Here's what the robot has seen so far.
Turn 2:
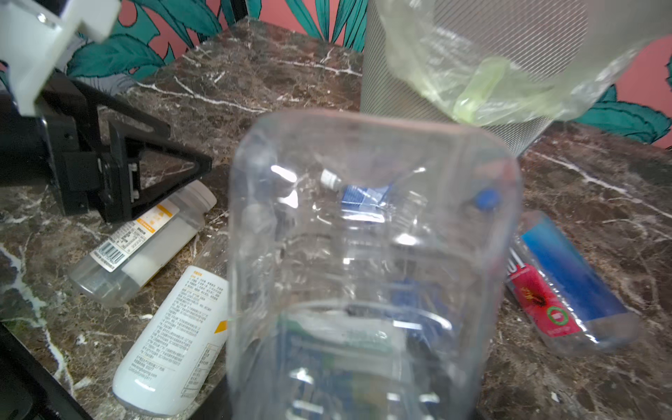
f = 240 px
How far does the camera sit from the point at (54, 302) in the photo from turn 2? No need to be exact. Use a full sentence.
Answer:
The scene depth at the point at (54, 302) in the photo from turn 2 is 26 cm.
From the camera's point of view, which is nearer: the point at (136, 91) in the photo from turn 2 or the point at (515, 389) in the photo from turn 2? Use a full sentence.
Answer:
In the depth comparison of the point at (136, 91) in the photo from turn 2 and the point at (515, 389) in the photo from turn 2, the closer one is the point at (515, 389) in the photo from turn 2.
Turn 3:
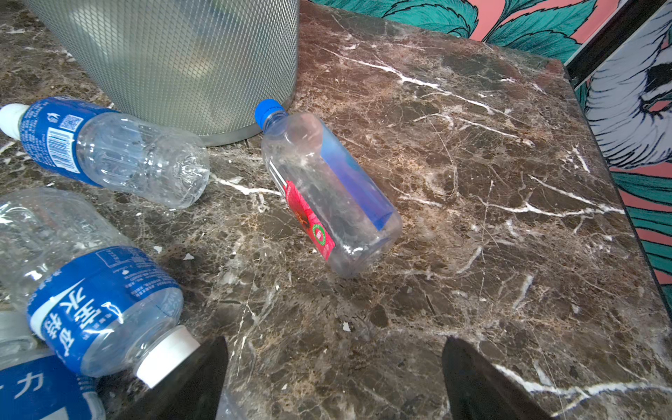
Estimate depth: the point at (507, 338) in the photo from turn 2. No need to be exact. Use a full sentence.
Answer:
The camera sees the point at (507, 338) in the photo from turn 2 at a depth of 26 cm.
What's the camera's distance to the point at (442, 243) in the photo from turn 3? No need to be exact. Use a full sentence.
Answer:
The point at (442, 243) in the photo from turn 3 lies at roughly 24 cm from the camera.
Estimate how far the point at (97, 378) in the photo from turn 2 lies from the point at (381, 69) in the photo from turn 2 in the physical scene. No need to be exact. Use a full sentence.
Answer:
The vector from the point at (381, 69) in the photo from turn 2 to the point at (97, 378) in the photo from turn 2 has a length of 40 cm.
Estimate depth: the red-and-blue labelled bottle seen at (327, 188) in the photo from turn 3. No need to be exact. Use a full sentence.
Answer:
The red-and-blue labelled bottle seen at (327, 188) in the photo from turn 3 sits 18 cm from the camera.
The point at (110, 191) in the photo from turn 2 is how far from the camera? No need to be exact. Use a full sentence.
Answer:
The point at (110, 191) in the photo from turn 2 lies at roughly 16 cm from the camera.
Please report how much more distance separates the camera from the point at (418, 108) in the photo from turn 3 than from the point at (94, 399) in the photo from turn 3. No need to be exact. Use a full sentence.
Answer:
The depth gap between the point at (94, 399) in the photo from turn 3 and the farther point at (418, 108) in the photo from turn 3 is 18 cm.
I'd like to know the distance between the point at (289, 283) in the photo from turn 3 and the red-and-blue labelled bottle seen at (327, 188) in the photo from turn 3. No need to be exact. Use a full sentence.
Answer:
The vector from the point at (289, 283) in the photo from turn 3 to the red-and-blue labelled bottle seen at (327, 188) in the photo from turn 3 has a length of 9 cm.
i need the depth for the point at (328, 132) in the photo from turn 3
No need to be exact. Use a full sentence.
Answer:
Judging by eye, the point at (328, 132) in the photo from turn 3 is 21 cm from the camera.
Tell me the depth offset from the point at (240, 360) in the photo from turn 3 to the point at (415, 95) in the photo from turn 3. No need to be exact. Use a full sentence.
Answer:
Measured from the camera, the point at (415, 95) in the photo from turn 3 sits behind the point at (240, 360) in the photo from turn 3 by 16 cm.
